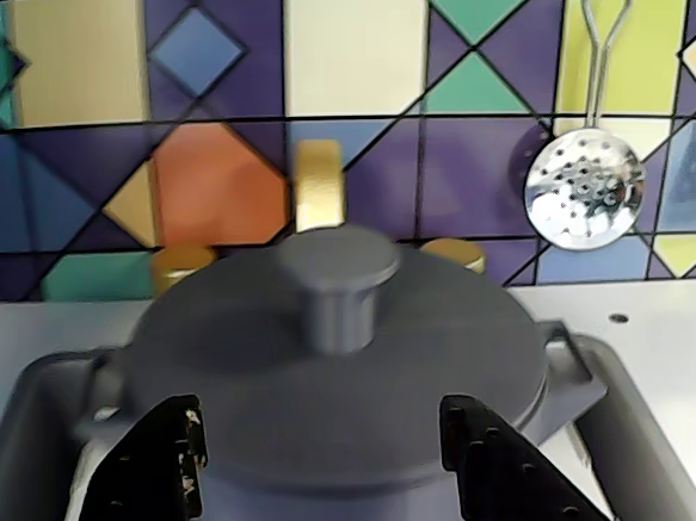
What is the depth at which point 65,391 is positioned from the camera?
0.289 metres

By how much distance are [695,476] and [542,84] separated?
0.541 feet

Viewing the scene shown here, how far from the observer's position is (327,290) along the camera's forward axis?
15.6cm

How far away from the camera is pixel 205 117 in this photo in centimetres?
31.2

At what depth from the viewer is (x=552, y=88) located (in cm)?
32.1

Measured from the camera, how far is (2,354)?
0.314 metres

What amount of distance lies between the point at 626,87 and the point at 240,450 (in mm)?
253

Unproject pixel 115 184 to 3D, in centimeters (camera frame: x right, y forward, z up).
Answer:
(-9.6, 32.1, 3.1)

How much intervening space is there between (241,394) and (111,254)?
0.198m

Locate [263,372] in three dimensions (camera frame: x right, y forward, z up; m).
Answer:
(-0.018, 0.163, -0.023)

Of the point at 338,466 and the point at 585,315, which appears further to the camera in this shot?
the point at 585,315

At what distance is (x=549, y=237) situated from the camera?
32.7 centimetres

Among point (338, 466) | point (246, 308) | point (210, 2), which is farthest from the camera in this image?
point (210, 2)

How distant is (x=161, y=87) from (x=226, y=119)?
0.092 ft

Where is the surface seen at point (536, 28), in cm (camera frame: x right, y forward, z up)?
(7.6, 30.9, 9.4)

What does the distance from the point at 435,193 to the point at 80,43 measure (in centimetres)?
15.6

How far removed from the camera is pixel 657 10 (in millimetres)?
312

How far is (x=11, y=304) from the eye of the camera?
1.130 feet

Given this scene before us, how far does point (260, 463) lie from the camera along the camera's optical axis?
14.0cm

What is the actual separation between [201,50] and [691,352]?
23.6cm

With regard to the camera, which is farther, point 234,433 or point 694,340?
point 694,340

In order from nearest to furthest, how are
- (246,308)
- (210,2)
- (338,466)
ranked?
(338,466) < (246,308) < (210,2)

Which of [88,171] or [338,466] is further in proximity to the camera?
[88,171]
